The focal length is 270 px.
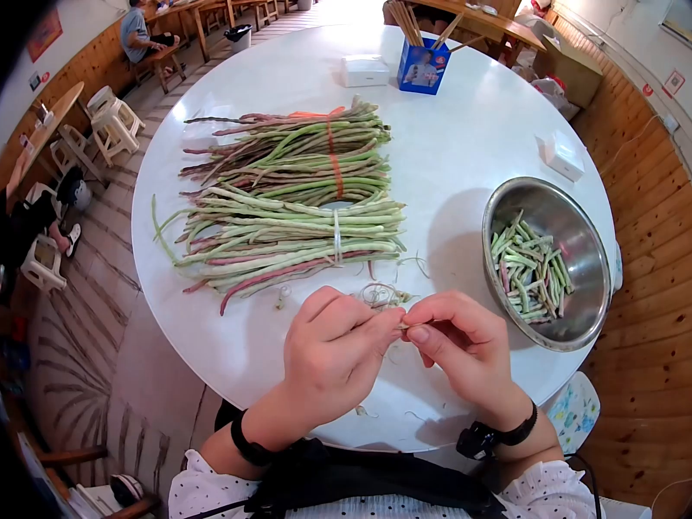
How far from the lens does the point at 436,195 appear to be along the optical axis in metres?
0.41

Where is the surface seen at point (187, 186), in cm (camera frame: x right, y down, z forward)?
(-29.6, -13.2, 41.6)

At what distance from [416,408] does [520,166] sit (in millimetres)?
513

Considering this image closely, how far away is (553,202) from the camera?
1.113 ft

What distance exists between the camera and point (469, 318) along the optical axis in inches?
7.44

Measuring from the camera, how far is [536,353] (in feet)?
1.04

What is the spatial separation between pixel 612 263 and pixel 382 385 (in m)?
0.60

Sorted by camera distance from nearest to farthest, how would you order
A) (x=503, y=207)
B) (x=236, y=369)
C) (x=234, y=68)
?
(x=236, y=369) → (x=503, y=207) → (x=234, y=68)

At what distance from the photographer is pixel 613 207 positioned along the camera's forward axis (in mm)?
859

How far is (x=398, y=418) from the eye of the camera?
0.30 metres

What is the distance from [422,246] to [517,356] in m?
0.23

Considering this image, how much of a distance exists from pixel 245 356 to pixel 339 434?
0.16 meters

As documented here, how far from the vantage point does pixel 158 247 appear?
380mm

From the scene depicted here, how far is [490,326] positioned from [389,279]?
0.19m

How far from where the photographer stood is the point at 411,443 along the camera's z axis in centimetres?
28.4

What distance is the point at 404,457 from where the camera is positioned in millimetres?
251

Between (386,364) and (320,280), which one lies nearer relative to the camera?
(386,364)

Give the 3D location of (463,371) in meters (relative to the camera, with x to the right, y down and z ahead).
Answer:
(0.092, 0.091, 0.184)

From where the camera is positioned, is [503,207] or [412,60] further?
[412,60]

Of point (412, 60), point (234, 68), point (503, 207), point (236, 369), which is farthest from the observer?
point (234, 68)

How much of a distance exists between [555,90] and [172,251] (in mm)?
2170

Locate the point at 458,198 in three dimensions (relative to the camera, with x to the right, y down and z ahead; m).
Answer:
(0.189, -0.104, 0.415)

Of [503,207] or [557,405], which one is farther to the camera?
[557,405]
